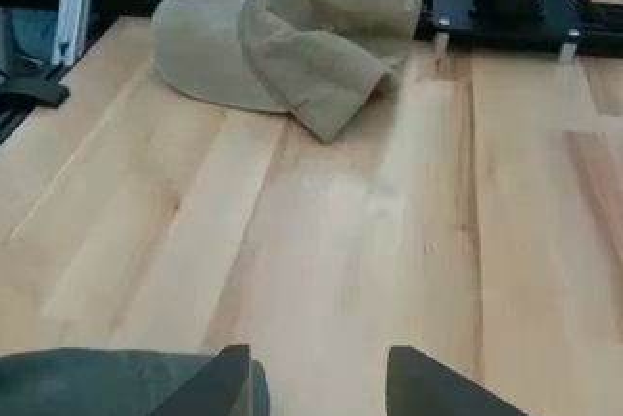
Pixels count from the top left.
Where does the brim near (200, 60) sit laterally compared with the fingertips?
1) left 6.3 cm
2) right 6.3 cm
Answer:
1
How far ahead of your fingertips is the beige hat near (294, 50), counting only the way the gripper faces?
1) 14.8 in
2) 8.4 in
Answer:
1
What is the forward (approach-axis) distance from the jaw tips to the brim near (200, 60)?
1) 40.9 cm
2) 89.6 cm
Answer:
1
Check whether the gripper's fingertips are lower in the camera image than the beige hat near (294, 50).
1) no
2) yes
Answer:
2
